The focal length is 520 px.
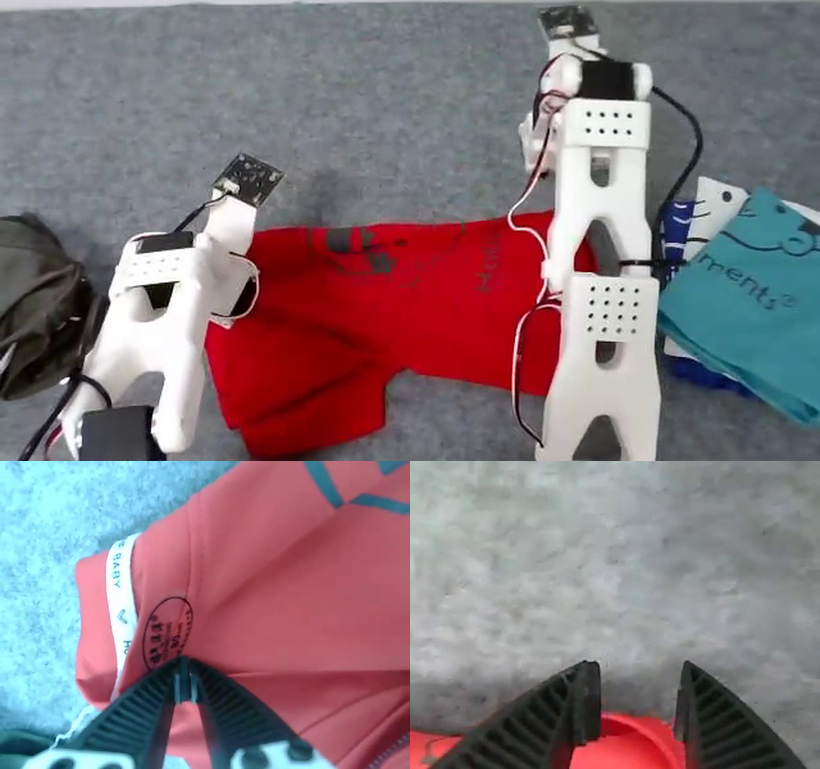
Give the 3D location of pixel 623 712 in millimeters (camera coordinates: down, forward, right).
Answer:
(32, 172, 3)

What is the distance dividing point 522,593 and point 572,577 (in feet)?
0.053

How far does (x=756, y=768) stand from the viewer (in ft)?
0.312

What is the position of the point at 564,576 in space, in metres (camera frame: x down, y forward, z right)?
(-0.012, 0.160, -0.016)

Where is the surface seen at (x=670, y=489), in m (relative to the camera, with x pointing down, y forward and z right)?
(-0.037, 0.153, 0.016)

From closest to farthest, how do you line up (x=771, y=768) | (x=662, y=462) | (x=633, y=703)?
(x=771, y=768) → (x=662, y=462) → (x=633, y=703)

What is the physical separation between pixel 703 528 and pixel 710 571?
0.044 ft

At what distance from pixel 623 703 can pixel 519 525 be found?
65 millimetres

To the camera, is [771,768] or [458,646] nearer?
[771,768]

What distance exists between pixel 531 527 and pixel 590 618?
3.3 centimetres

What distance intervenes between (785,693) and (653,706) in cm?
4.3

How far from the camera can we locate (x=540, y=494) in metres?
0.154

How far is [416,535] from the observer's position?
6.23 inches

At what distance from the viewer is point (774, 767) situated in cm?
9.6

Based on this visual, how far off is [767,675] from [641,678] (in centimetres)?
4.0

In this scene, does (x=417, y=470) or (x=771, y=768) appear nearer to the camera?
(x=771, y=768)

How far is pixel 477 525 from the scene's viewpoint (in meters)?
0.157

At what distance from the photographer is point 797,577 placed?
0.158 meters

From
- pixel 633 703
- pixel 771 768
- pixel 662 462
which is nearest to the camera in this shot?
pixel 771 768

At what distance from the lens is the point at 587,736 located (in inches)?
4.86

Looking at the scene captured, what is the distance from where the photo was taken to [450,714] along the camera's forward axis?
0.174m

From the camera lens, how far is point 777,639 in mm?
164
